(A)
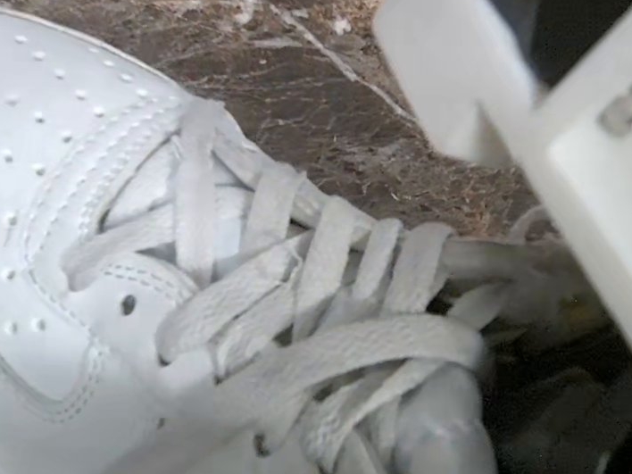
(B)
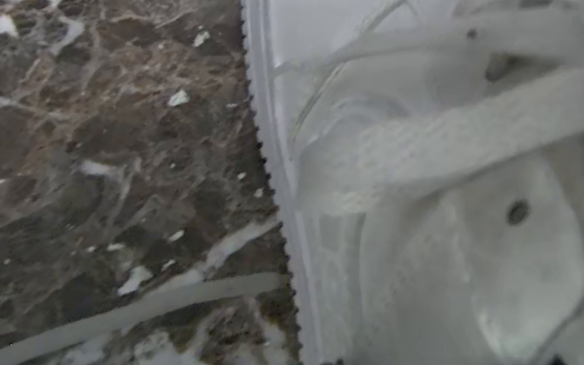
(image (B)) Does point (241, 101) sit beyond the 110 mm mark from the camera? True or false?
true
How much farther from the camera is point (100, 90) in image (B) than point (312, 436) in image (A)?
71 mm
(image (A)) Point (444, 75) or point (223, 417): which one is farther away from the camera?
point (223, 417)
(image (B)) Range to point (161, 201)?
173 mm
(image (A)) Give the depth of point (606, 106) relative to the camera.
68 mm
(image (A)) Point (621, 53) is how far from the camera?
61 mm
